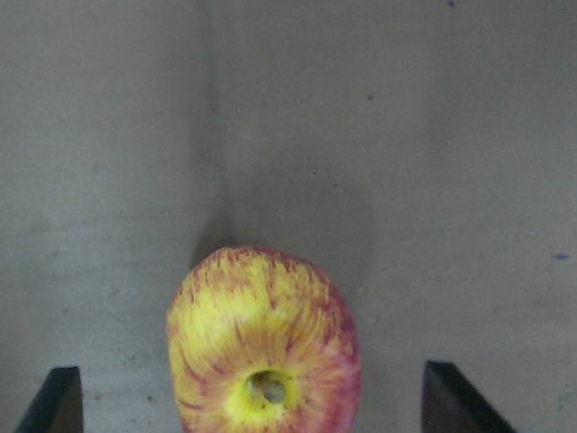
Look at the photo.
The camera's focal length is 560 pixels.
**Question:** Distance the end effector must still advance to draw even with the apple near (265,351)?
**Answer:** About 0.007 m.

